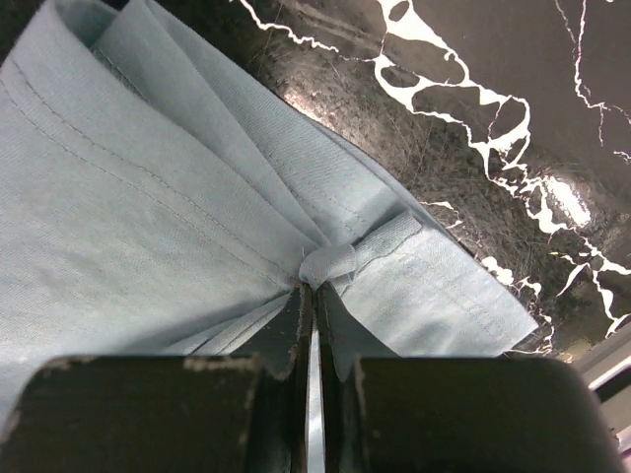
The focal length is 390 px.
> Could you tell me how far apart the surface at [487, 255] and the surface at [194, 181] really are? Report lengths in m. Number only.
0.140
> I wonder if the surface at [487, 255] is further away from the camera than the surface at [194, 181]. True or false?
true
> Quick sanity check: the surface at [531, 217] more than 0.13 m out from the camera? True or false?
true
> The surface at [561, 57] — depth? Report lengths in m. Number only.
0.142
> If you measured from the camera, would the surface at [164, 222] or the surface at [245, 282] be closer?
surface at [164, 222]
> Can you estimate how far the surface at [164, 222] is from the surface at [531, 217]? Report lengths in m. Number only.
0.161
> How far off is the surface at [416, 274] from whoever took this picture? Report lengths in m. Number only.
0.170
